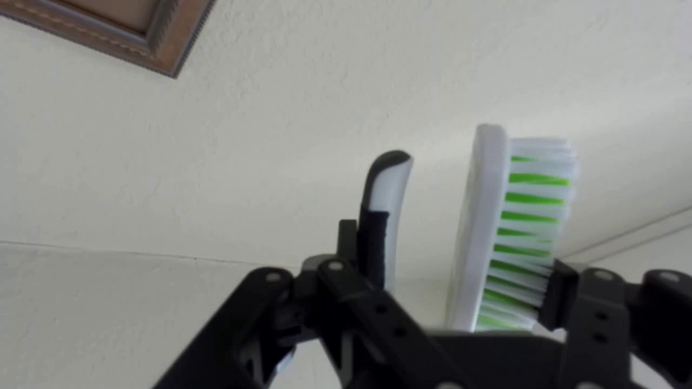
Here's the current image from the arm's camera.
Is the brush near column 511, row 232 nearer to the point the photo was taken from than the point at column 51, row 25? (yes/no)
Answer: Yes.
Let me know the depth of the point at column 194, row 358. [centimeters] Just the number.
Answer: 8.4
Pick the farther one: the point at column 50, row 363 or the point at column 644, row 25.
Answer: point at column 50, row 363
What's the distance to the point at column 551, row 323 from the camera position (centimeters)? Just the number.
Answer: 8.9
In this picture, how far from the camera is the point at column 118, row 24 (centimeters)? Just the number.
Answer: 32.0
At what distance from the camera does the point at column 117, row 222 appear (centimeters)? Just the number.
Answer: 57.2
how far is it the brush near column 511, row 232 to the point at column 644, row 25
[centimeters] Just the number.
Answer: 45.6
